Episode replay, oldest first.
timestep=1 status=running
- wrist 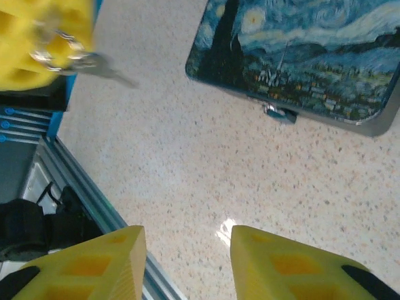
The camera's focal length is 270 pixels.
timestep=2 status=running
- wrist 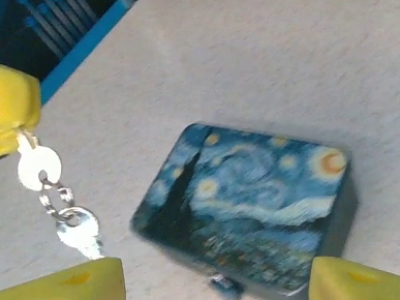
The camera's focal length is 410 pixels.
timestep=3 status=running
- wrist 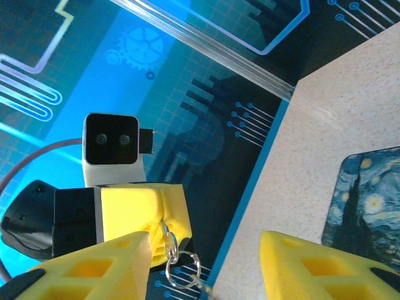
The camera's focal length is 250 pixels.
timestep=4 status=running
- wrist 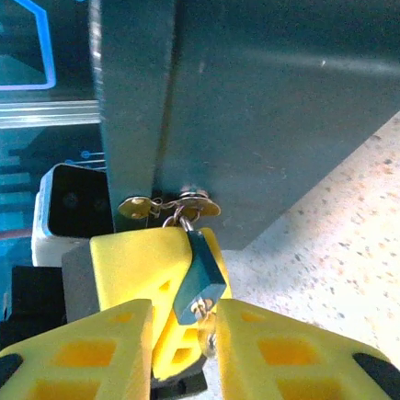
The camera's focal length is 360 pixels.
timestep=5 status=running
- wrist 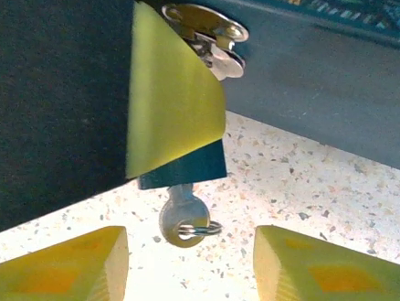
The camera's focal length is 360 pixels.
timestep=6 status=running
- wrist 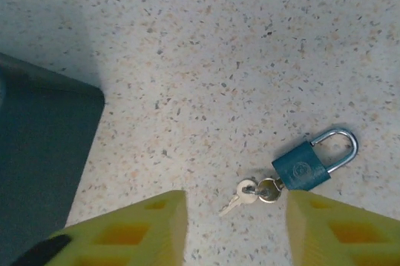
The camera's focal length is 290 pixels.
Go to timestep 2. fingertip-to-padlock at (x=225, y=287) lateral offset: 1 cm to the right
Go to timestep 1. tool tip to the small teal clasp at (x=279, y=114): 18 cm
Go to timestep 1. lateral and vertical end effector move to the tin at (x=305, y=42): 9 cm to the right, then 5 cm up
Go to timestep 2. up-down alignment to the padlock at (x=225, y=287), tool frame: 21 cm down
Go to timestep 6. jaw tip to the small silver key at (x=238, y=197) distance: 9 cm
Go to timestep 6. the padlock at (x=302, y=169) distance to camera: 16 cm
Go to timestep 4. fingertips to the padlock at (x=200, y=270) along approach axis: 3 cm
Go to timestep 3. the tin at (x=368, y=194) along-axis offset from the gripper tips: 16 cm
